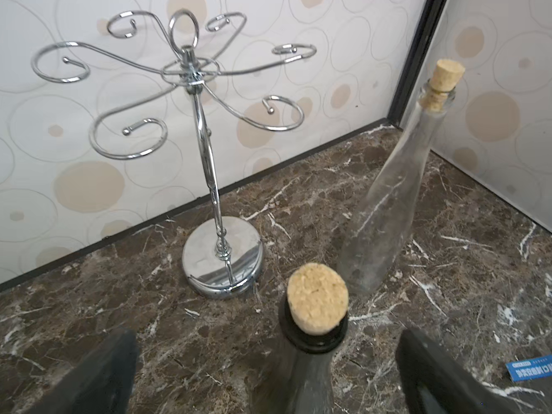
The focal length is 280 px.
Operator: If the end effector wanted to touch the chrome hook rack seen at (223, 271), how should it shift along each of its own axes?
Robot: left: 69 mm, then down: 239 mm, then forward: 286 mm
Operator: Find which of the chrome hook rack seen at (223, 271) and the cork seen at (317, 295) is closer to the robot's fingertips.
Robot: cork
